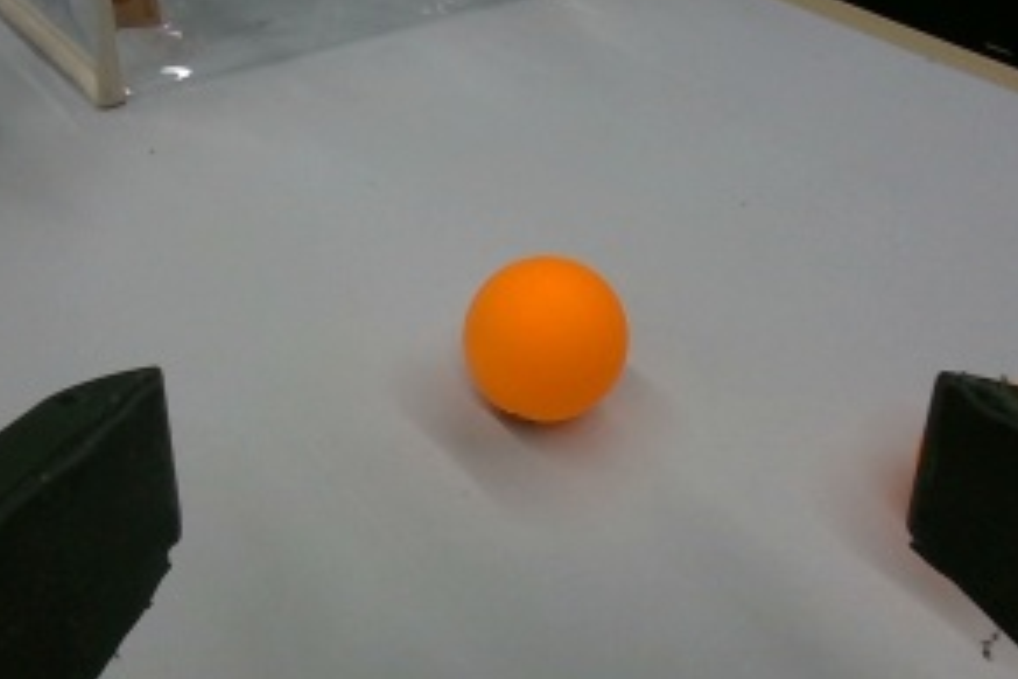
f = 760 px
Tell me if the orange ball at pixel <547, 323> would slide into a 6.3 centimetres opening without touching the sides.
=> Yes
Depth to the orange ball at pixel <547, 323>, please. Measure in cm.
=> ~17 centimetres
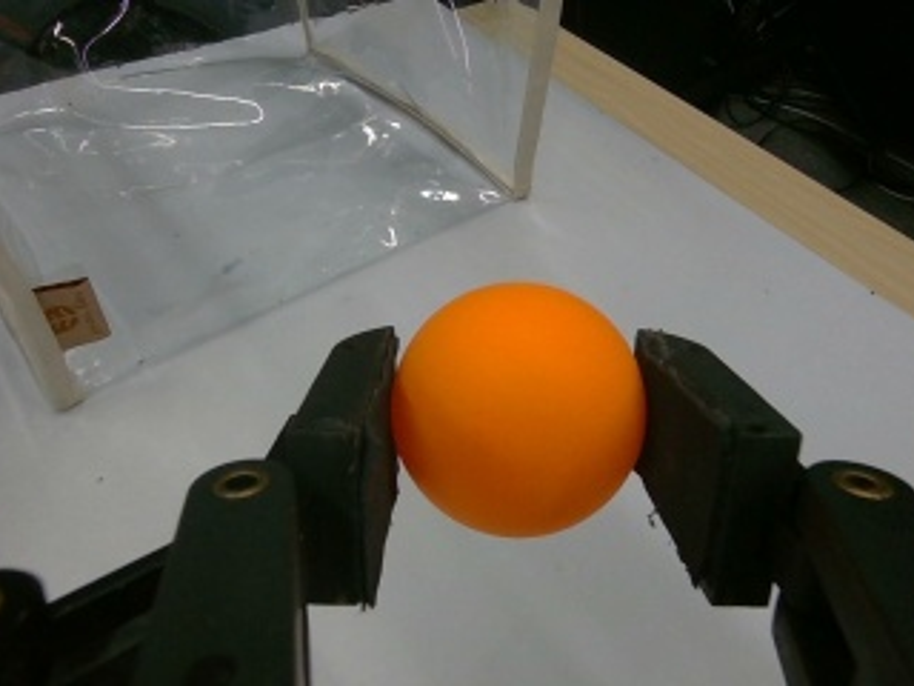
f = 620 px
Tell me if the small tan label at pixel <67, 298> would slide into a 3 centimetres opening without touching the sides.
=> Yes
Depth to the orange ball at pixel <518, 407>, please. Measure in cm.
=> ~7 centimetres
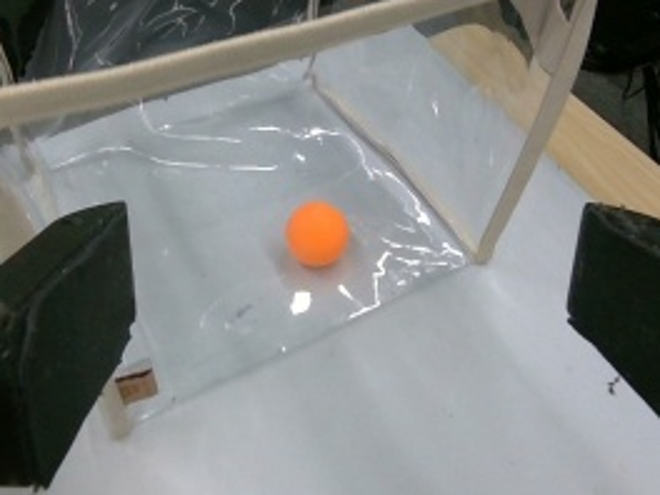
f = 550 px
Depth to the bag at pixel <368, 101>, please. Measure in cm.
=> ~43 centimetres
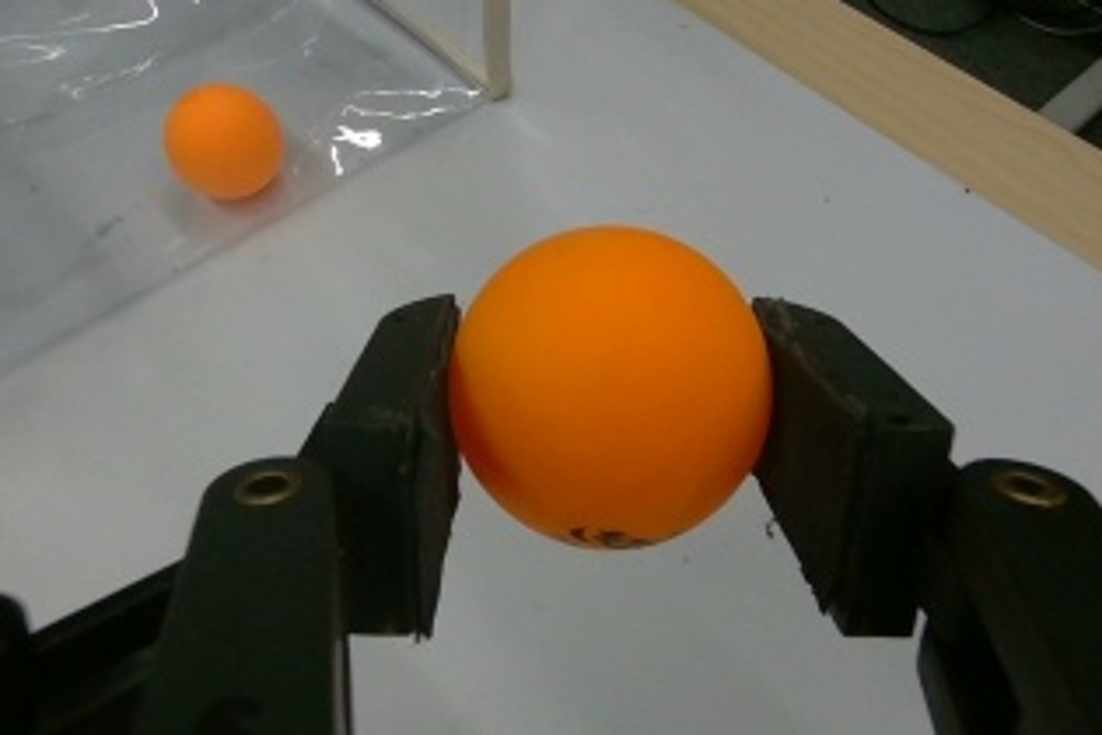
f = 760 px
Depth to the orange ball at pixel <225, 138>, please. Measure in cm.
=> ~26 centimetres
